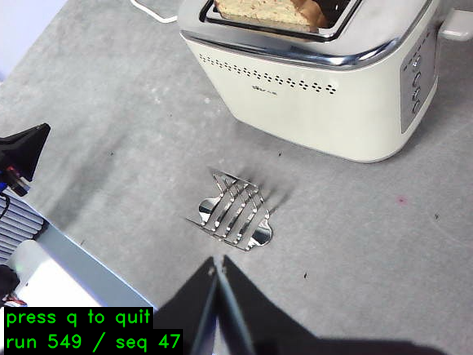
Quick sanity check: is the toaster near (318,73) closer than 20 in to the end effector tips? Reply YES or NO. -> YES
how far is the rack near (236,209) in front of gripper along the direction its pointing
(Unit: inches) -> 13.2 in
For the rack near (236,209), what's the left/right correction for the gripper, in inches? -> 0.9 in right
